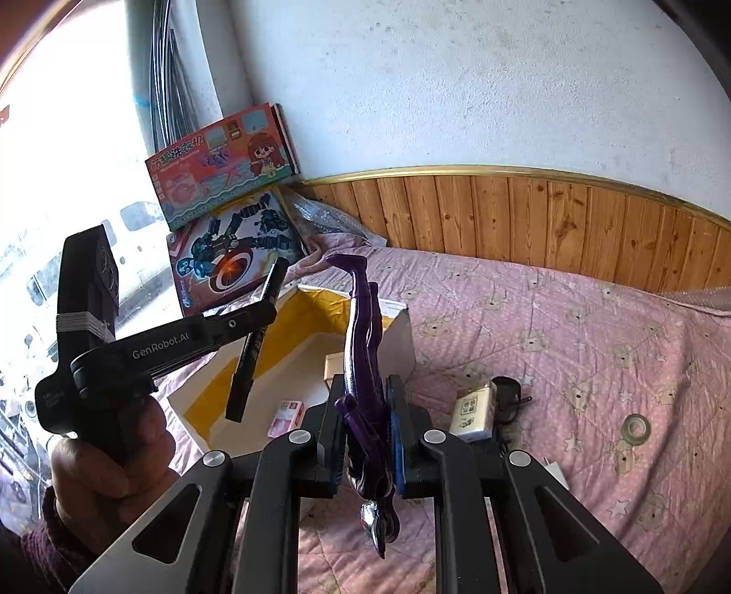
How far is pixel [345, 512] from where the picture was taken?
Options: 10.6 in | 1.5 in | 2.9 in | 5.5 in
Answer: 10.6 in
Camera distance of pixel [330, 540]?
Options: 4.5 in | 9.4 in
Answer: 9.4 in
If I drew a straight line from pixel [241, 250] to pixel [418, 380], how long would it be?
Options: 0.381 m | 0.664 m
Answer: 0.664 m
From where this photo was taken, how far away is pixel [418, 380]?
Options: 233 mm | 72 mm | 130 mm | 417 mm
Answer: 417 mm
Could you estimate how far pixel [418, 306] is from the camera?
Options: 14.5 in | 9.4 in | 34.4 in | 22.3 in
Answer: 22.3 in
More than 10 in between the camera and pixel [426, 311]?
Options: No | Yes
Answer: Yes
